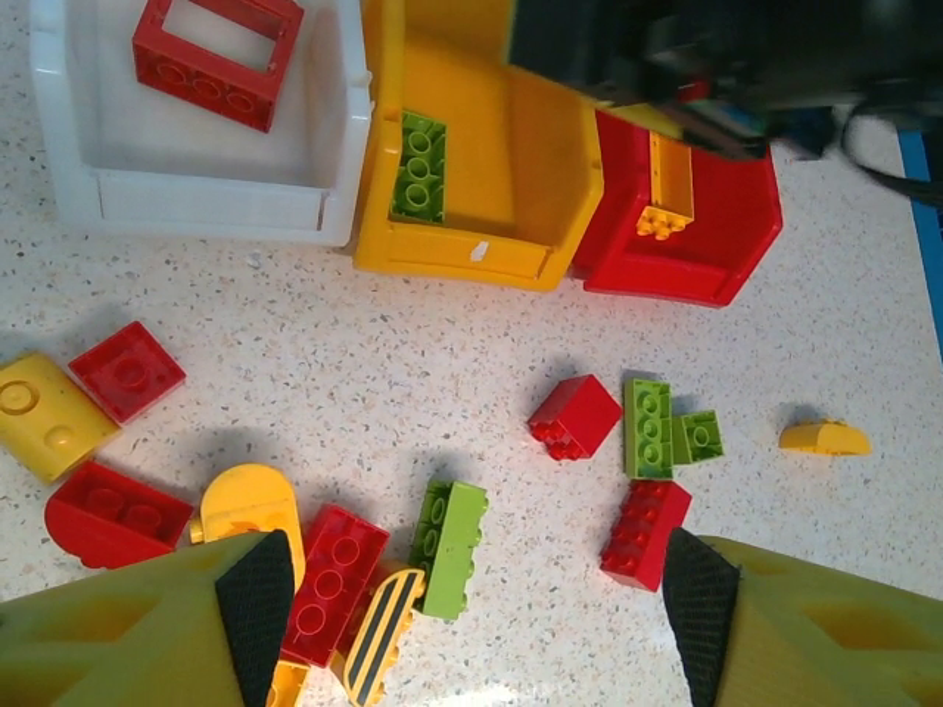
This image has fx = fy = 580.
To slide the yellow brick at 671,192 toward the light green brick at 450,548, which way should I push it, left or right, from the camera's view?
left
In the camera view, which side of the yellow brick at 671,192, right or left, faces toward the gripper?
left
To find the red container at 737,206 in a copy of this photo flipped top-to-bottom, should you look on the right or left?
right
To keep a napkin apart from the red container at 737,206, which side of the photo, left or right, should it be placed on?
left
